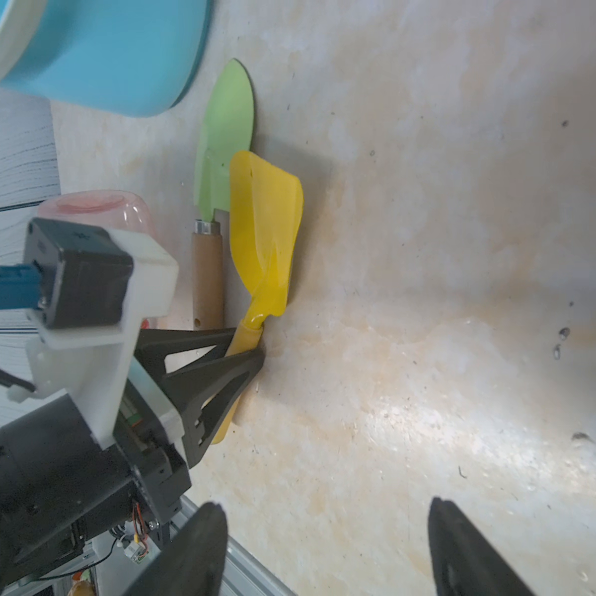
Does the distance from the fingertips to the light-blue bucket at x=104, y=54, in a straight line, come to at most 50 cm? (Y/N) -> Y
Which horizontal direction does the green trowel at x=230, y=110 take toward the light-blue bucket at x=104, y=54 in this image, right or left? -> left
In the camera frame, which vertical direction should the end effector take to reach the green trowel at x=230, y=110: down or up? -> up
